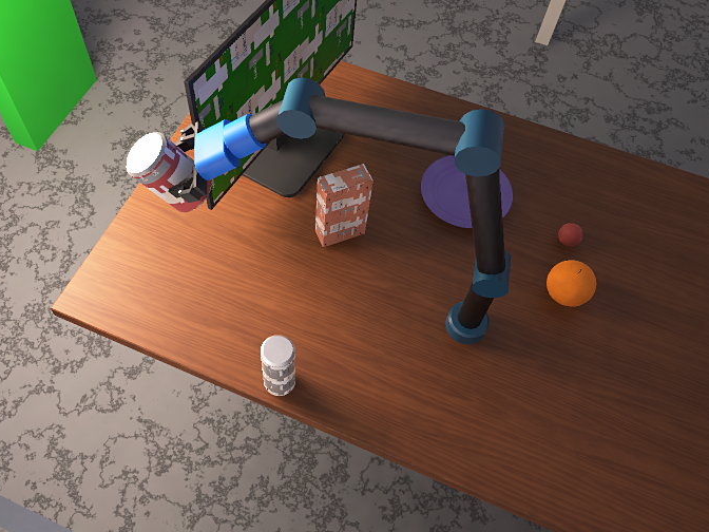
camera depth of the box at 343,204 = 120 centimeters
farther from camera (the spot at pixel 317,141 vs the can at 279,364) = the spot at pixel 317,141
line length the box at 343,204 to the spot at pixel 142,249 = 39 centimeters
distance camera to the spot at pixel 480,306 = 112 centimeters
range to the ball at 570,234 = 130 centimeters
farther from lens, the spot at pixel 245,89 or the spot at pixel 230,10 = the spot at pixel 230,10
